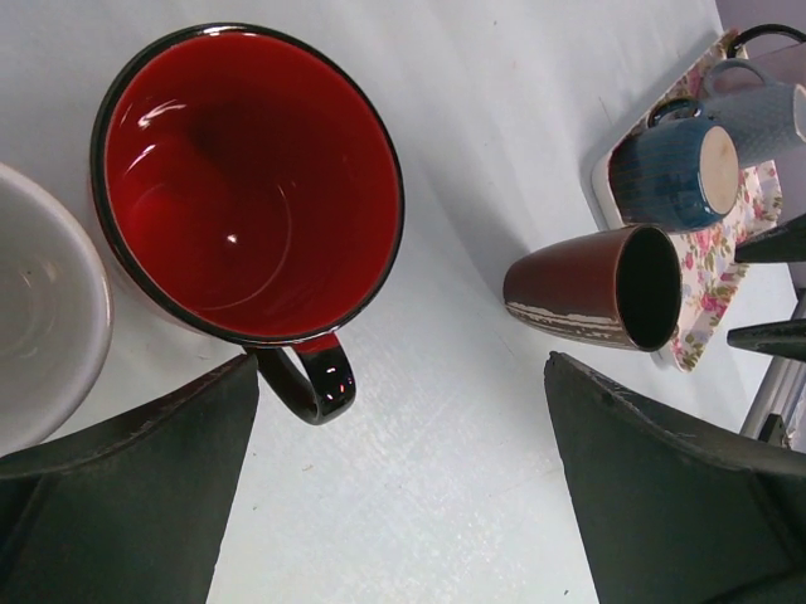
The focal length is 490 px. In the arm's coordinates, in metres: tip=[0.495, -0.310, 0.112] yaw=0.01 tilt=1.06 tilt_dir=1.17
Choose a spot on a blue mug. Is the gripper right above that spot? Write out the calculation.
Blue mug: pixel (675, 170)
Going straight down, the gripper lands at: (282, 352)
Offset right in the image ≈ 0.259 m
Offset up in the image ≈ 0.116 m
Image right, in the arm's axes = (cos(yaw), sin(yaw)) = (cos(0.01), sin(0.01)) = (1.000, 0.010)
Image up, in the arm's axes = (-sin(yaw), cos(yaw)) = (-0.010, 1.000)
Move = offset right × image right + offset up × image up = 0.259 × (1.000, 0.010) + 0.116 × (-0.010, 1.000) = (0.258, 0.119) m
Target = tip + move = (0.495, -0.310) + (0.258, 0.119) = (0.753, -0.191) m
Distance to move = √(0.258² + 0.119²) = 0.284 m
Lined up (within 0.02 m)? 0.284 ≥ 0.02, so no
